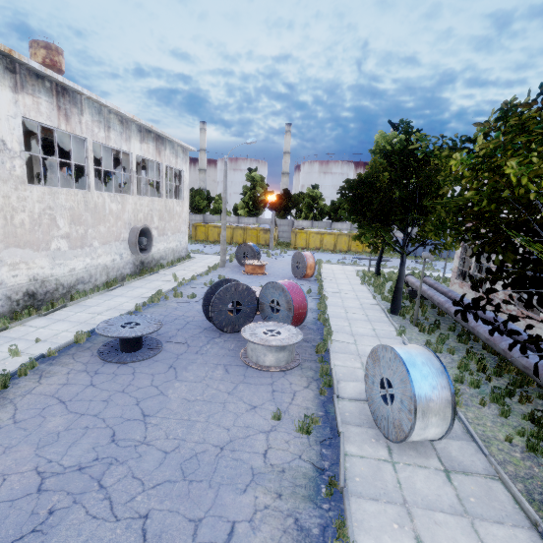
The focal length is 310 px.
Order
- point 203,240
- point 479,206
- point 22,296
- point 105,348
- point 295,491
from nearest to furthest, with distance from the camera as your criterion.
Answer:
point 479,206, point 295,491, point 105,348, point 22,296, point 203,240

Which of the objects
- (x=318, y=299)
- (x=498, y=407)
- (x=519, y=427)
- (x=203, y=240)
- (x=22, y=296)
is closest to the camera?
(x=519, y=427)

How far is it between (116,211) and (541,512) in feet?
67.7

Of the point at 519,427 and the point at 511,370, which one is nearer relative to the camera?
the point at 519,427

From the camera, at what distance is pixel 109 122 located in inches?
684

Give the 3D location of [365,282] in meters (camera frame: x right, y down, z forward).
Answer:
(6.82, 0.84, 23.25)

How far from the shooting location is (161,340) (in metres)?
11.4

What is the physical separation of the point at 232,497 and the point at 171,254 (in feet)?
76.1

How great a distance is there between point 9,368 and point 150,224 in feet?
49.6

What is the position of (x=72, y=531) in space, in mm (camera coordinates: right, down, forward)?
(-3010, 3927, 4582)

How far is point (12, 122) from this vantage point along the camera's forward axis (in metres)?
11.8

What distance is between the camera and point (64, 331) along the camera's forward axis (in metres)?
11.7

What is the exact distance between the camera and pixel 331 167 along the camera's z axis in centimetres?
7508

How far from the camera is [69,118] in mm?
14535

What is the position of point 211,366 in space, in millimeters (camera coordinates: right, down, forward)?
(-1920, 2995, 9812)

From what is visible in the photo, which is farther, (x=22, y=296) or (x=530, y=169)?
(x=22, y=296)

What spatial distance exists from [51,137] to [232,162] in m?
63.9

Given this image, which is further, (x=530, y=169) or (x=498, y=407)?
(x=498, y=407)

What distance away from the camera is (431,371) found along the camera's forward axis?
6.53 metres

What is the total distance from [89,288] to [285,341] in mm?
12432

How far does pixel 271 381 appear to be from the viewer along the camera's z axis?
9.21 metres

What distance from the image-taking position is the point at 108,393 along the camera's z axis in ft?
26.3

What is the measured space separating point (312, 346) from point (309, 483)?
243 inches
